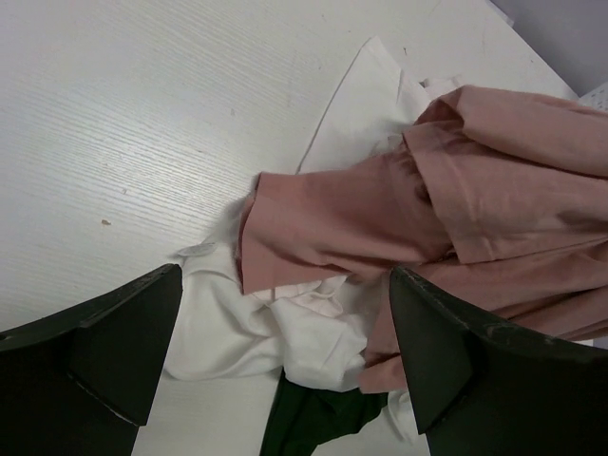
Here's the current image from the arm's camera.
<question>Which direction, left or right, aligns the end effector with the green cloth at <307, 418>? Tell me briefly.</question>
<answer>Right, no doubt.</answer>
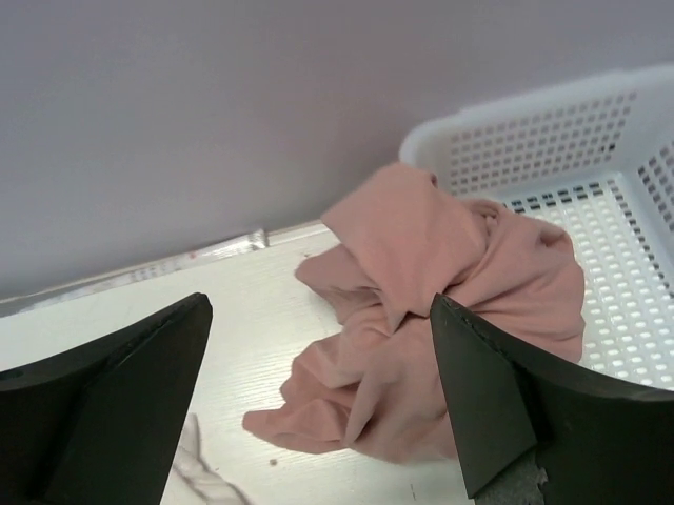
<question>Which direction, left or right, aligns the end effector with the white lattice basket at <576, 155>? Tell me briefly.</question>
<answer>Right, no doubt.</answer>
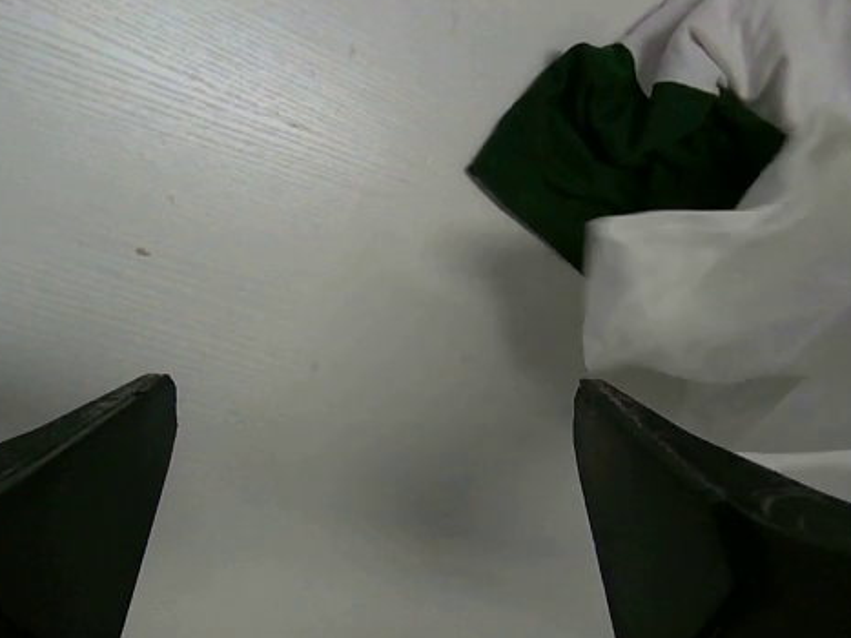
<question>Which direction, left or right, aligns the end effector with the green cloth at <585, 150>? Tell me briefly.</question>
<answer>Right, no doubt.</answer>
